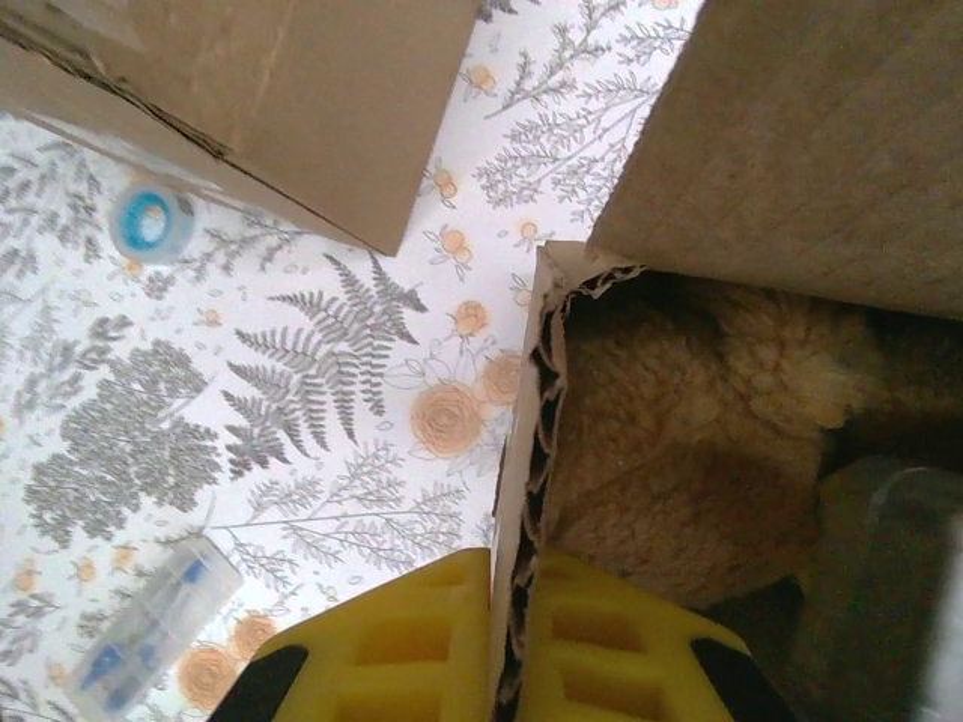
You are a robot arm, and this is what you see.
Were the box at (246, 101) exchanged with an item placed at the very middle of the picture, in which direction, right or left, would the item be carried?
Left.

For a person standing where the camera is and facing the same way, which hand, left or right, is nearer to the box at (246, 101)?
Left.

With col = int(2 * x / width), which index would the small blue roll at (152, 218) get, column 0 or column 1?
Column 0.

